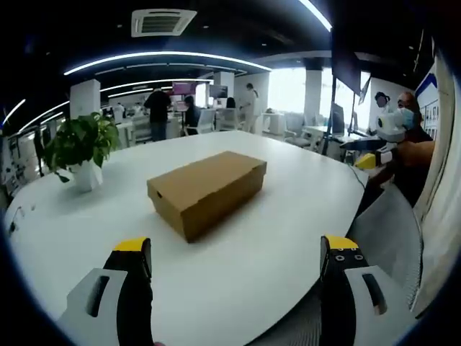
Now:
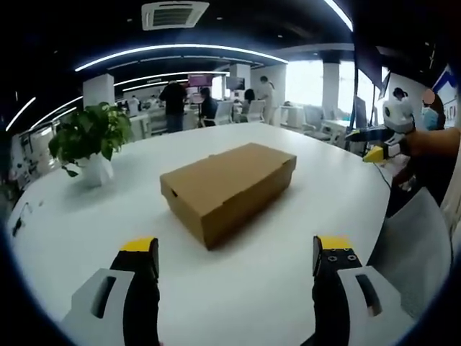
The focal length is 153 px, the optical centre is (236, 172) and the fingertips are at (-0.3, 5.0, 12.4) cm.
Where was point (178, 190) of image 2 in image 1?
[163, 192]
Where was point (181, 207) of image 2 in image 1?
[165, 207]
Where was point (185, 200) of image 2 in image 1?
[168, 199]
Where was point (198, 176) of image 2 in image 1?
[179, 180]
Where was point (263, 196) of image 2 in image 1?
[235, 197]
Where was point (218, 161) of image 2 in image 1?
[197, 167]
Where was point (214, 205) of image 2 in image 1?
[191, 202]
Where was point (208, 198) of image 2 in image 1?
[187, 196]
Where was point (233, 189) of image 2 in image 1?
[208, 190]
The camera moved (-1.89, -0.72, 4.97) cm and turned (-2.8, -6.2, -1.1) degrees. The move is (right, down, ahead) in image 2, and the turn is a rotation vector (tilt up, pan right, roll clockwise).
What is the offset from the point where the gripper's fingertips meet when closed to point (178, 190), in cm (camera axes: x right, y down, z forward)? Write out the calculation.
In image 1: (163, 192)
Lens distortion: small
Corrected for the turn = (163, 192) rotated by (2.8, 6.2, 1.1) degrees = (182, 183)
Shift in y = 183 - 190 = -7 px, too small to triangulate
Depth: about 24.4 cm
Right of the camera: about -9.7 cm
Down from the camera: about 3.2 cm
From the fingertips = (right, down, depth) - fingertips = (-9.7, 3.2, 24.4) - (-0.3, 5.0, 12.4) = (-9.4, -1.8, 12.0) cm
Is that point where the fingertips would close? no
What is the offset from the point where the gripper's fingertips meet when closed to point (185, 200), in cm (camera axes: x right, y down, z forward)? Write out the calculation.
In image 1: (168, 199)
Lens distortion: too large to triangulate
Depth: about 22.3 cm
Right of the camera: about -7.8 cm
Down from the camera: about 4.3 cm
From the fingertips = (right, down, depth) - fingertips = (-7.8, 4.3, 22.3) - (-0.3, 5.0, 12.4) = (-7.5, -0.7, 9.9) cm
Is that point where the fingertips would close? no
